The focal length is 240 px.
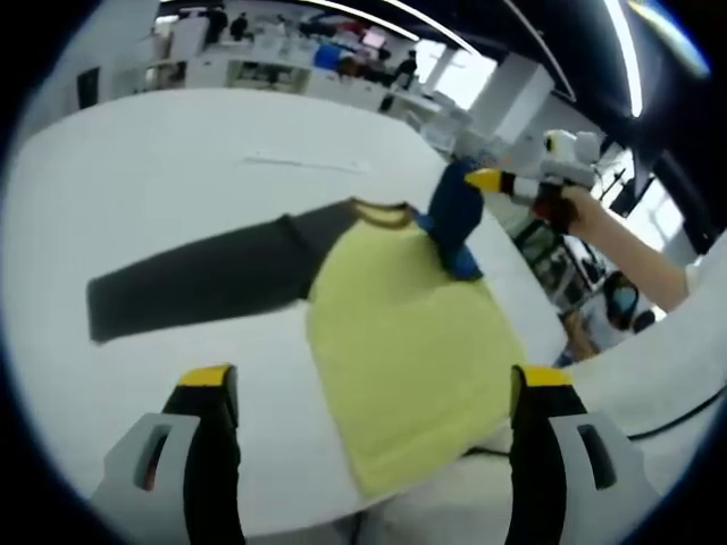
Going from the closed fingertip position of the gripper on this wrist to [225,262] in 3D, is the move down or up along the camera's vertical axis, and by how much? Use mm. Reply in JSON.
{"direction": "up", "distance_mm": 55}

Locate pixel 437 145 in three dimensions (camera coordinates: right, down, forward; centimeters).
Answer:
(64.8, -120.6, 213.5)

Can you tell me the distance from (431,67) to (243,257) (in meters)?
6.50

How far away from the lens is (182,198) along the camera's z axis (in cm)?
28.1

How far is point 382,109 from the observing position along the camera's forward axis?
325.3 cm

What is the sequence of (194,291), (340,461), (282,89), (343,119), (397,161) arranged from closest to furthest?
(340,461) → (194,291) → (397,161) → (343,119) → (282,89)

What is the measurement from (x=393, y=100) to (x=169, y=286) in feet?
13.05

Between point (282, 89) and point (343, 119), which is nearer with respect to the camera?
point (343, 119)

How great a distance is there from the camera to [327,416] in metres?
0.21

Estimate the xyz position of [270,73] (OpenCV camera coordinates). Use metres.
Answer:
(-1.755, -3.333, 2.871)

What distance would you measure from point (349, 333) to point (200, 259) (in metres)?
0.21

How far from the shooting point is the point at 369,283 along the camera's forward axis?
33.6 centimetres

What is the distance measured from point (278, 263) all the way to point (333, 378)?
15.6 cm

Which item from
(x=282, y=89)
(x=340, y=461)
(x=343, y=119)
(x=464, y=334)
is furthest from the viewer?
(x=282, y=89)

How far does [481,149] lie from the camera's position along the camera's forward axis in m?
2.95

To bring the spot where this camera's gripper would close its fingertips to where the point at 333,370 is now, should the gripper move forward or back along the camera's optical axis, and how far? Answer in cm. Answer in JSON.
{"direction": "forward", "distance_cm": 11.6}

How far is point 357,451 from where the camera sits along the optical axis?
0.628ft

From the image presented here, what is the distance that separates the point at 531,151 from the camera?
11.859ft

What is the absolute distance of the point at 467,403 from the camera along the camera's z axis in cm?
27.3

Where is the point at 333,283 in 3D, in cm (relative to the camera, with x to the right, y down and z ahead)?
(-5.1, 2.1, 31.0)

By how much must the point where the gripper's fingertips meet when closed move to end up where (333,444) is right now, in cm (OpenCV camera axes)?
(-3.6, 12.5, 6.5)

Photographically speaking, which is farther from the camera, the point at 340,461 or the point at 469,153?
the point at 469,153

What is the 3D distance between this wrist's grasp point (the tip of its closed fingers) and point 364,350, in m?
0.15

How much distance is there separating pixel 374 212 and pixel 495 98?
14.904 ft

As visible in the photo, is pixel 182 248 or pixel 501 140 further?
pixel 501 140

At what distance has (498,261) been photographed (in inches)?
21.73

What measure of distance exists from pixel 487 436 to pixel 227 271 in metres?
0.41
